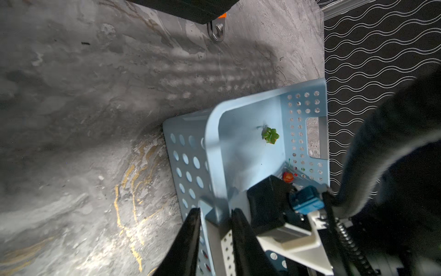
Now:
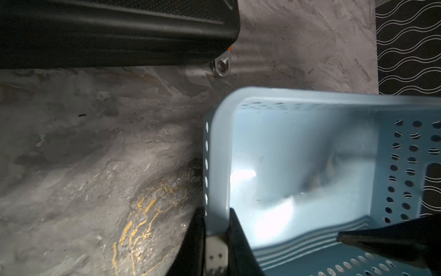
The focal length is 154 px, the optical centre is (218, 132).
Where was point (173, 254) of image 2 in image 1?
[171, 203]
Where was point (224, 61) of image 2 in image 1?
[219, 27]
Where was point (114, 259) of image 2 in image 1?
[116, 202]
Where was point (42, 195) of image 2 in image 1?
[39, 122]
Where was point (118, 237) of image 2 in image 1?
[120, 180]
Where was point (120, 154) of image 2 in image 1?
[124, 94]
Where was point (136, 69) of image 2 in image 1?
[140, 11]
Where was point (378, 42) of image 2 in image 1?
[325, 49]
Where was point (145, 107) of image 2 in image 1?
[148, 52]
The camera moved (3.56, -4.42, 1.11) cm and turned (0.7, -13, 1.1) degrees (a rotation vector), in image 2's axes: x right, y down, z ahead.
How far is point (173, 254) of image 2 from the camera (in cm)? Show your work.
In image 1: (171, 203)
Lens distortion: small, but non-square pixels can throw off triangulation
Depth ≈ 15.7 cm
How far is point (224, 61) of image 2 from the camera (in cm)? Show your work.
In image 1: (219, 27)
Lens distortion: small, but non-square pixels can throw off triangulation
Depth ≈ 18.1 cm
